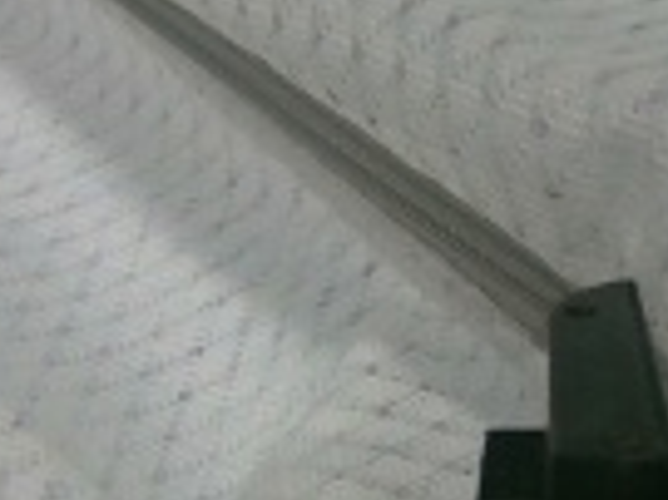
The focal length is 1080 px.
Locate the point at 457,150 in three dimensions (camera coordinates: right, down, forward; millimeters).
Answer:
(18, -14, 155)

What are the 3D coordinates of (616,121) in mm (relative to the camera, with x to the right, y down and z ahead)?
(36, -16, 133)

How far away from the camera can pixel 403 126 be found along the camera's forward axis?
0.532ft

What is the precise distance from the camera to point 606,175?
133 mm

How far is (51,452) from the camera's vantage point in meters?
0.162

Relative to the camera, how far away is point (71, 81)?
19.7 cm

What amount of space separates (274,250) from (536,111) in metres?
0.049

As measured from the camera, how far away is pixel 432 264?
16.0 cm

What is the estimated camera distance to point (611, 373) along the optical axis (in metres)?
0.083

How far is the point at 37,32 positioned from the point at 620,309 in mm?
139

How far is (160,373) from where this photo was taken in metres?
0.168

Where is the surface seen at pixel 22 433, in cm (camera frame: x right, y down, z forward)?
(-4.3, 2.6, 16.4)

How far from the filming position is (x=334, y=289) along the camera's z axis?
16.5cm

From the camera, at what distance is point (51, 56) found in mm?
200
